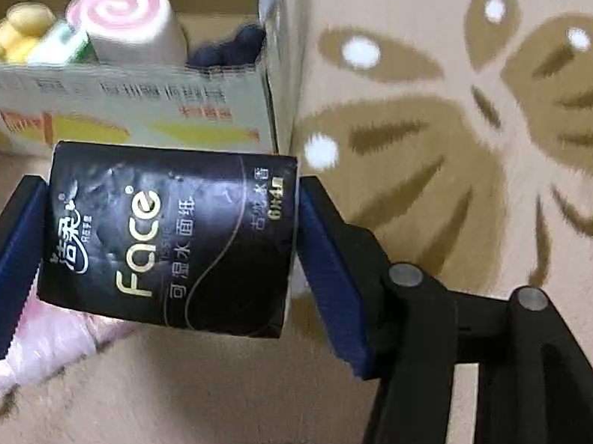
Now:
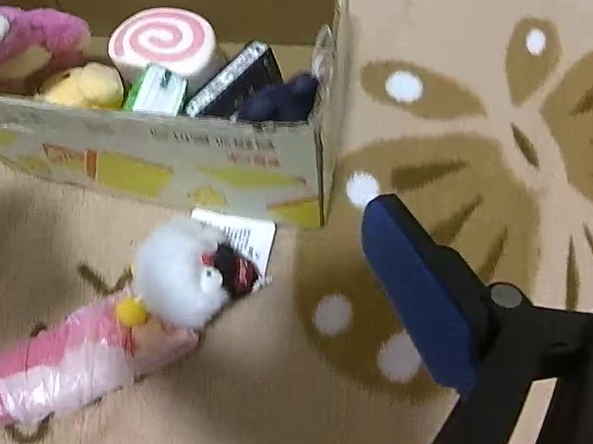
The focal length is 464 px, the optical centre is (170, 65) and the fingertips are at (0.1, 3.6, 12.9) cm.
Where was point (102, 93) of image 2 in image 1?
[58, 59]
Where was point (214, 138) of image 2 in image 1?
[163, 88]
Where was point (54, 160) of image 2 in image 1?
[12, 129]
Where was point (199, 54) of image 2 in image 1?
[154, 22]
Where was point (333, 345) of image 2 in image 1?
[298, 305]
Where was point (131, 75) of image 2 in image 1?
[88, 44]
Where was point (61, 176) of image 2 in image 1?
[21, 148]
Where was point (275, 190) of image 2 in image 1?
[229, 146]
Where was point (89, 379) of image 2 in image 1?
[51, 348]
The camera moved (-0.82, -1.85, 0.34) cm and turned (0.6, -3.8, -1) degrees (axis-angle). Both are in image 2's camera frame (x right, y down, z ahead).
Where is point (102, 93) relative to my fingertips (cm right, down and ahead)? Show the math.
In image 1: (58, 59)
Lens distortion: small
With the camera's turn undone = (58, 59) rotated by (-0.6, 3.8, 1) degrees = (90, 62)
Shift in y = 62 - 93 = -31 px
Pixels from centre = 62 - 65 = -3 px
Depth = (focal length × move down - pixels from centre × move ahead) / shift = (464 × (-1.85) - (-3) × 0.34) / (-31) = (-858.4 - (-1.02)) / (-31) = -857.38 / (-31) = 27.7 cm
Right of the camera = (x - centre x) × depth / focal length = (102 - 170) × 27.7 / 464 = -4.1 cm
Down from the camera = (y - centre y) × depth / focal length = (93 - 65) × 27.7 / 464 = 1.7 cm
Offset = (right, down, depth) - fingertips = (-4.1, 1.7, 27.7) - (0.1, 3.6, 12.9) = (-4.2, -1.9, 14.8) cm
If I closed now, would that point be between the fingertips? no
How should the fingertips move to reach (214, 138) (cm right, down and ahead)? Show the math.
In image 1: (163, 88)
Lens distortion: small
With the camera's turn undone = (163, 88) rotated by (-0.6, 3.8, 1) degrees = (193, 93)
Shift in y = 93 - 138 = -45 px
Pixels from centre = 93 - 65 = 28 px
Depth = (focal length × move down - pixels from centre × move ahead) / shift = (464 × (-1.85) - 28 × 0.34) / (-45) = (-858.4 - 9.52) / (-45) = -867.92 / (-45) = 19.3 cm
Right of the camera = (x - centre x) × depth / focal length = (214 - 170) × 19.3 / 464 = 1.8 cm
Down from the camera = (y - centre y) × depth / focal length = (138 - 65) × 19.3 / 464 = 3.0 cm
Offset = (right, down, depth) - fingertips = (1.8, 3.0, 19.3) - (0.1, 3.6, 12.9) = (1.7, -0.6, 6.4) cm
If I closed now, would that point be between the fingertips? no
